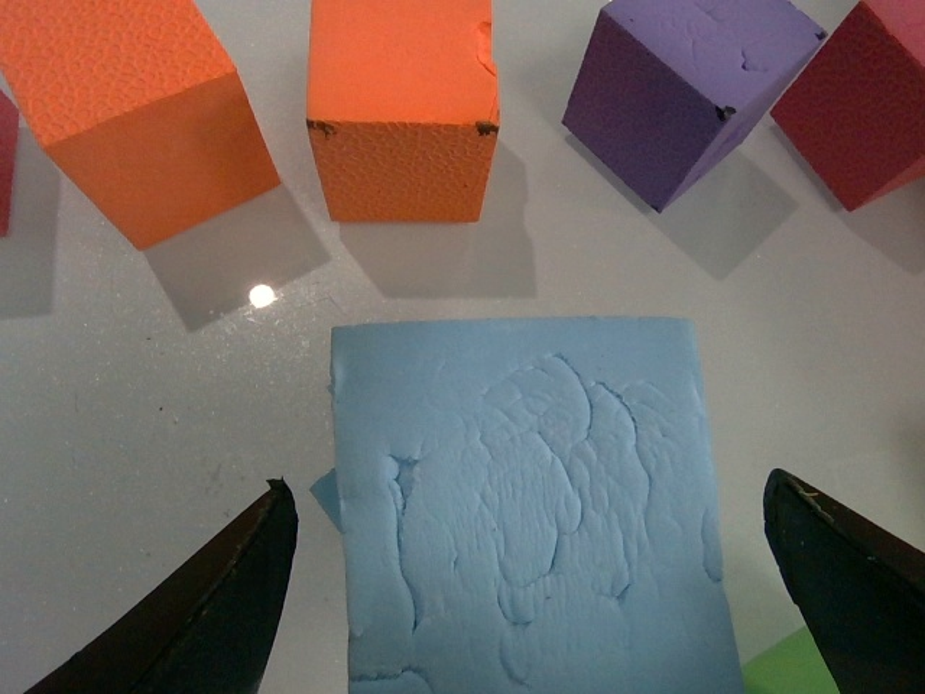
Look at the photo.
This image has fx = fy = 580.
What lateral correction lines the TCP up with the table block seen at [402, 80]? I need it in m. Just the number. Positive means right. -0.027
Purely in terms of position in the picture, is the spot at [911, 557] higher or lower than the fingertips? lower
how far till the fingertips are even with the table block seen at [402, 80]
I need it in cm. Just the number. 12.0
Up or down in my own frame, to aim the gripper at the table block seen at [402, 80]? up
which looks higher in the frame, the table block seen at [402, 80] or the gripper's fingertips the table block seen at [402, 80]
